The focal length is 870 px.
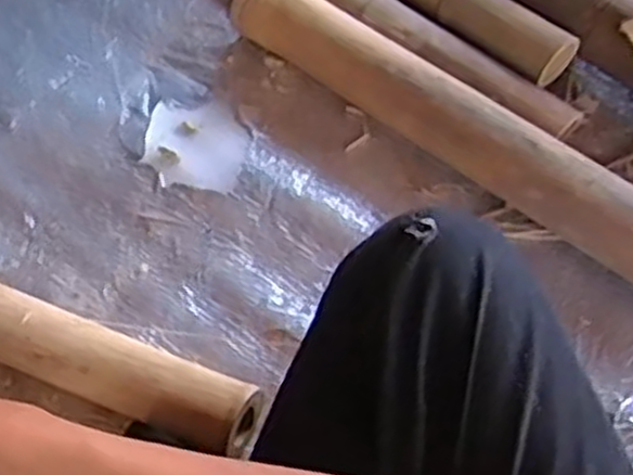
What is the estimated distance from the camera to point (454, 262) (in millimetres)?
535

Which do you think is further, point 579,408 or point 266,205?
point 266,205

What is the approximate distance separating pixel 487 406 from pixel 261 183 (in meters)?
0.349

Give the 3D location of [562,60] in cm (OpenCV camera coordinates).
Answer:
(22.5, -16.3, 80.6)

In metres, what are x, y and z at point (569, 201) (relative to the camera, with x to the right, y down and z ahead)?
(0.207, -0.030, 0.720)

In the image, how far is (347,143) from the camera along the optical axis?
2.659 ft

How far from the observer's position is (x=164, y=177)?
2.607 feet

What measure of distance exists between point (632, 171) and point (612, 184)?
10.2 cm

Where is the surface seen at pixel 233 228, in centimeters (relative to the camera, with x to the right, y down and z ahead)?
(-7.4, -0.8, 77.4)

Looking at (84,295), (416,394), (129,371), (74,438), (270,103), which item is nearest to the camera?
(74,438)

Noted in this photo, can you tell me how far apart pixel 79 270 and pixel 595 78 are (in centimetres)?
52.4

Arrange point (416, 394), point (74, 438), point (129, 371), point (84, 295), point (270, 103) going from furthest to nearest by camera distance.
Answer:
point (270, 103)
point (84, 295)
point (129, 371)
point (416, 394)
point (74, 438)

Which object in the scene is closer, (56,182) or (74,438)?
(74,438)

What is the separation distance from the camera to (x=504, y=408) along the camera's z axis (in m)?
0.511

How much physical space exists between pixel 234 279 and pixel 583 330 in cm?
29.5

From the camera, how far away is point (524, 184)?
73.9cm

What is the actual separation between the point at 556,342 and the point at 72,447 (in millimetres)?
291

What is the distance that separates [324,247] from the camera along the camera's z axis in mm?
764

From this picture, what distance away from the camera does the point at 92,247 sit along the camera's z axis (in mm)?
774

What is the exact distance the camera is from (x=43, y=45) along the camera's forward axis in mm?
882

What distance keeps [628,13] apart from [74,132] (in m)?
0.518

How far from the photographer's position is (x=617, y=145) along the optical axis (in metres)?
0.826

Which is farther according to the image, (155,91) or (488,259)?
(155,91)
